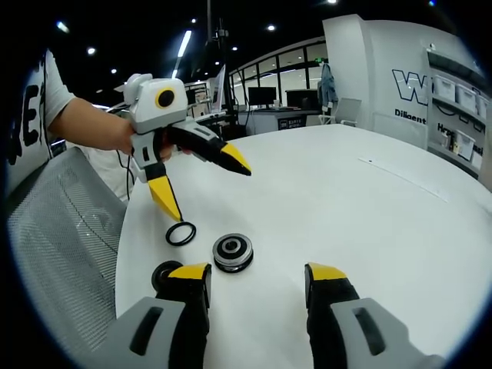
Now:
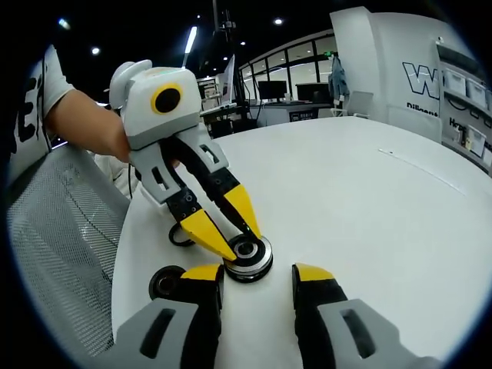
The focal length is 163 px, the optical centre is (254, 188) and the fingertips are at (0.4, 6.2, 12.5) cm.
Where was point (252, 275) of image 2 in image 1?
[236, 266]
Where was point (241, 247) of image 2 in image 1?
[227, 244]
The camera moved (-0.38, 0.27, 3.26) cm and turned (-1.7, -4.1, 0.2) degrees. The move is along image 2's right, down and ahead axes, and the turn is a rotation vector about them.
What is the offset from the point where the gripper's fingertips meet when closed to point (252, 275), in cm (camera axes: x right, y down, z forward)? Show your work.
Same point in image 1: (236, 266)
Lens distortion: too large to triangulate
Estimated depth ≈ 11.6 cm
Right of the camera ≈ -0.1 cm
Down from the camera ≈ 6.9 cm
From the fingertips = (right, down, depth) - fingertips = (-0.1, 6.9, 11.6) - (0.4, 6.2, 12.5) = (-0.5, 0.7, -0.9) cm
Between the fingers? yes
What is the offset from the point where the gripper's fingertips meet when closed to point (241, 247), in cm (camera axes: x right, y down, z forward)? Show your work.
Same point in image 1: (227, 244)
Lens distortion: too large to triangulate
Estimated depth ≈ 13.1 cm
Right of the camera ≈ -1.1 cm
Down from the camera ≈ 4.9 cm
From the fingertips = (right, down, depth) - fingertips = (-1.1, 4.9, 13.1) - (0.4, 6.2, 12.5) = (-1.5, -1.3, 0.6) cm
Between the fingers? maybe
